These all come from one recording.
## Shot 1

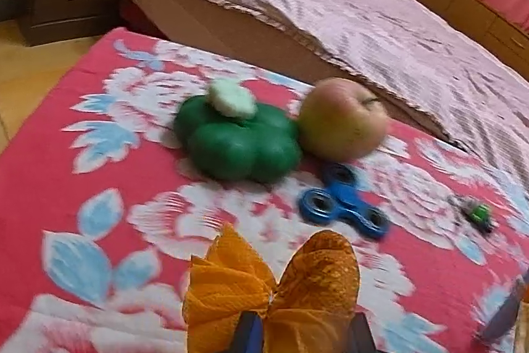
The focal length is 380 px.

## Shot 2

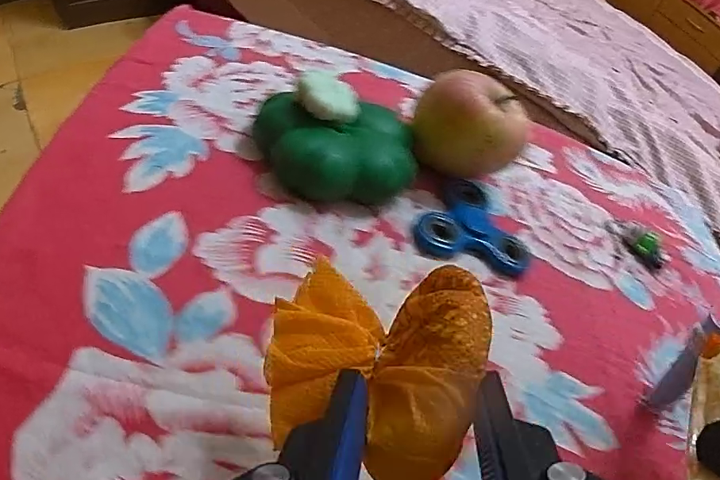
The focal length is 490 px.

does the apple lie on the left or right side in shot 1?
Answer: right
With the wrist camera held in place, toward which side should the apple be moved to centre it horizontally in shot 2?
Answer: left
